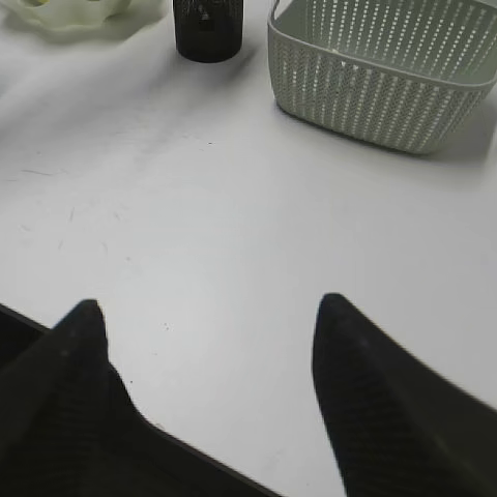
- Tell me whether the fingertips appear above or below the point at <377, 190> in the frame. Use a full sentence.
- The fingertips appear below the point at <377, 190> in the frame.
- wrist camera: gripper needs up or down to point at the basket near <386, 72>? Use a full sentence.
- In the camera picture, the jaws need to travel toward the basket near <386, 72> by going up.
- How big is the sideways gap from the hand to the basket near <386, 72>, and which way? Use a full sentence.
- The left/right displacement of the basket near <386, 72> relative to the tool tip is 14.8 cm to the right.
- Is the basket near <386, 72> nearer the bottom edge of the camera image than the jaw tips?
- No.
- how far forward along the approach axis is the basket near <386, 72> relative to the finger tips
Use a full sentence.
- Moving straight along its axis, the tool tip reaches the level of the basket near <386, 72> after 32.7 cm.
